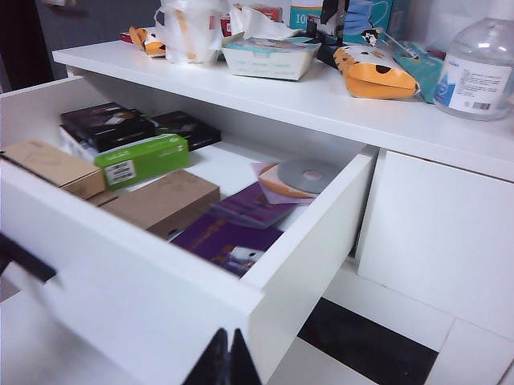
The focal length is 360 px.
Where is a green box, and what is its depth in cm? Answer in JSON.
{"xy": [129, 164], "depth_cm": 53.5}
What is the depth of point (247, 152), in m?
0.665
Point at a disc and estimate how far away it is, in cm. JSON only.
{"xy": [309, 176], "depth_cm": 59.1}
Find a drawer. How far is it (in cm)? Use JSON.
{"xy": [147, 301], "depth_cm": 28.6}
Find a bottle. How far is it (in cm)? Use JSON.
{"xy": [475, 86], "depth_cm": 40.6}
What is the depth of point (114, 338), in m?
0.351
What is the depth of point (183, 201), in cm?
47.7
